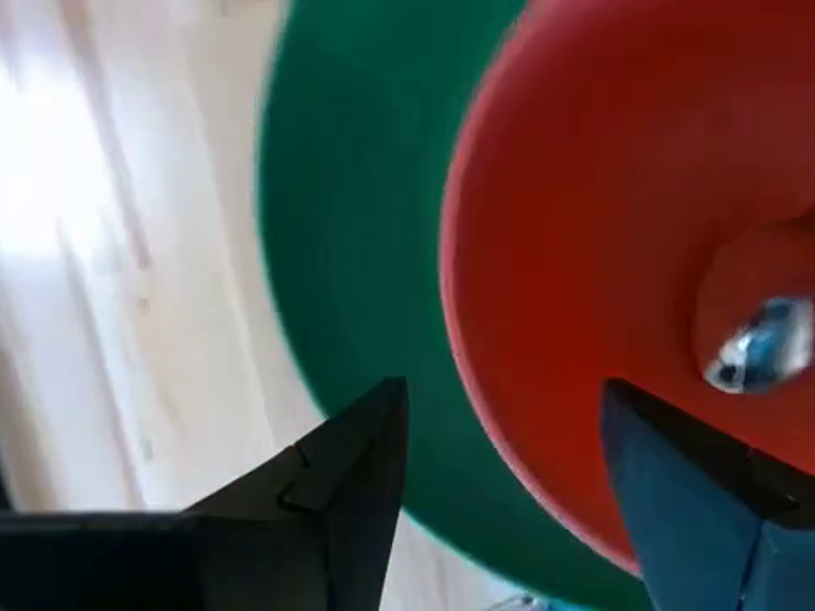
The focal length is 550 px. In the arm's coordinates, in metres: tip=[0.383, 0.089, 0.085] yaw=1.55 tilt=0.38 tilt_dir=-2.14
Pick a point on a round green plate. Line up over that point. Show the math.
Round green plate: pixel (382, 58)
Going straight down, the gripper lands at: (577, 325)
Gap right in the image: about -0.065 m
Gap up in the image: about 0.092 m
Image right, in the arm's axes = (cos(yaw), sin(yaw)) = (cos(1.55), sin(1.55)) = (0.021, 1.000)
Image up, in the arm's axes = (-sin(yaw), cos(yaw)) = (-1.000, 0.021)
Move = gap right * image right + gap up * image up = -0.065 * (0.021, 1.000) + 0.092 * (-1.000, 0.021) = (-0.093, -0.063) m
Goal = tip + move = (0.383, 0.089) + (-0.093, -0.063) = (0.290, 0.026) m
Length of the move = sqrt((-0.093)^2 + (-0.063)^2) = 0.112 m
Lined up before moving (within 0.02 m)? 0.112 >= 0.02, so no
